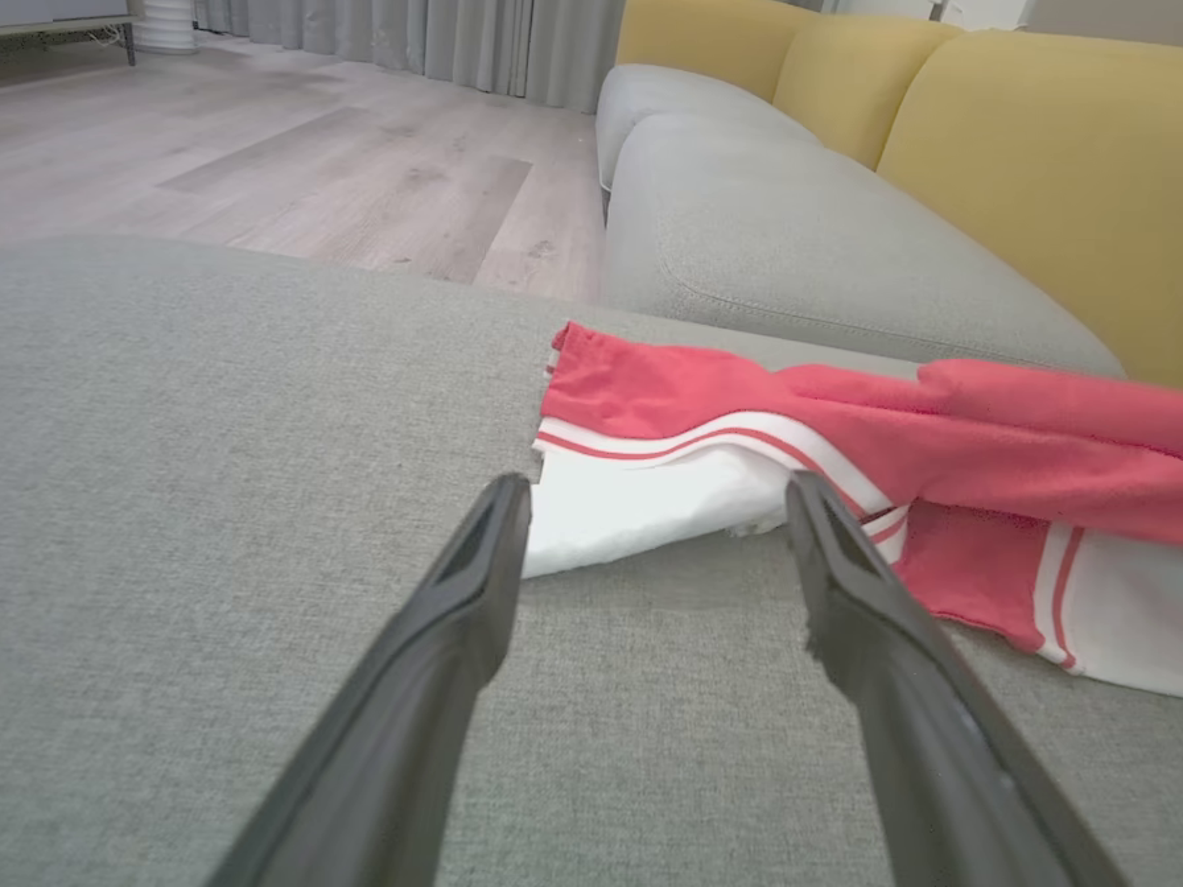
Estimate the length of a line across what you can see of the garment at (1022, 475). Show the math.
Actual span ≈ 9.6 cm
Opposite edges: (995, 629), (1041, 369)
Span in the image = √((1041 - 995)² + (629 - 369)²) = 264 px
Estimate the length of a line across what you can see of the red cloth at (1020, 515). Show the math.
Actual span ≈ 9.7 cm
Opposite edges: (1005, 633), (1041, 369)
Span in the image = √((1041 - 1005)² + (633 - 369)²) = 266 px
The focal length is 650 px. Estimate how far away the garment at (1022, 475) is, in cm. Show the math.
Depth = focal length · actual span / span in the image = 650 · 9.6 / 264 = 23.6 cm
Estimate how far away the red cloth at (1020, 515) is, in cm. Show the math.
Depth = focal length · actual span / span in the image = 650 · 9.7 / 266 = 23.7 cm
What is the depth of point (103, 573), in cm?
17.9
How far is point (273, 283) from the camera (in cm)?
35.6
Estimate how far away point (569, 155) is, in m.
2.451
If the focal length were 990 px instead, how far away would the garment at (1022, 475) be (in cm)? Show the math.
Depth = focal length · actual span / span in the image = 990 · 9.6 / 264 = 36.0 cm
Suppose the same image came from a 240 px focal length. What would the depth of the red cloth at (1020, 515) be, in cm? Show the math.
Depth = focal length · actual span / span in the image = 240 · 9.7 / 266 = 8.8 cm
